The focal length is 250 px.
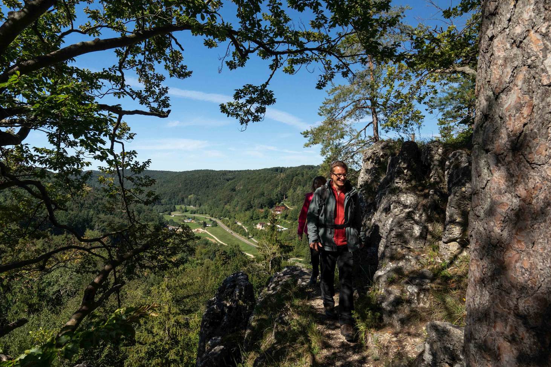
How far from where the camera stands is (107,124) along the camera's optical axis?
3.51 meters

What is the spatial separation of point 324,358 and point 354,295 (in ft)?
5.40

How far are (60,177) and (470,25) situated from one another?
33.2 feet

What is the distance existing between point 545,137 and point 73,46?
5620 mm

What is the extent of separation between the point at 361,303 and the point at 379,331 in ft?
2.24

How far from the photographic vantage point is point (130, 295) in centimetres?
3689

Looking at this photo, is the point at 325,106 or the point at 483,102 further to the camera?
the point at 325,106

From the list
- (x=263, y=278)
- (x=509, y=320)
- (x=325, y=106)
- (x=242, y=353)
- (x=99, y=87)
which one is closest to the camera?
(x=509, y=320)

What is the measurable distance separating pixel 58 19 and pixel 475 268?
8269 millimetres

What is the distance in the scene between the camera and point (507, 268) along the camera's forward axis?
1527 mm

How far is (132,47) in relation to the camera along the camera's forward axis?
19.7 feet

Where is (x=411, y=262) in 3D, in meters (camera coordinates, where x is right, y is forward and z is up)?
(2.60, 5.00, -1.51)

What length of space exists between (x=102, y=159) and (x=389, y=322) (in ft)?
15.8

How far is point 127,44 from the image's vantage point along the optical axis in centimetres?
433

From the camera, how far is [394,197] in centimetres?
615

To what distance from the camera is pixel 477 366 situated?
5.33 feet

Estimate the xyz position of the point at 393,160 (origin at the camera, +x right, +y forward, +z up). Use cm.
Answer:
(315, 692, 63)

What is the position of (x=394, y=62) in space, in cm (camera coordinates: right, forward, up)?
(252, 543, 257)

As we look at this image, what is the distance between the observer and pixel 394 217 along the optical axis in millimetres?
5813

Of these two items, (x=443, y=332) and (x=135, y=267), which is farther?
(x=135, y=267)

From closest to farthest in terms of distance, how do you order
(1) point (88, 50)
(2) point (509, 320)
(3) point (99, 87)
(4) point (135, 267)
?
(2) point (509, 320)
(1) point (88, 50)
(3) point (99, 87)
(4) point (135, 267)

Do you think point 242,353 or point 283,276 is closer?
point 242,353

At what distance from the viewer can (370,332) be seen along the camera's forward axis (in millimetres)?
3909
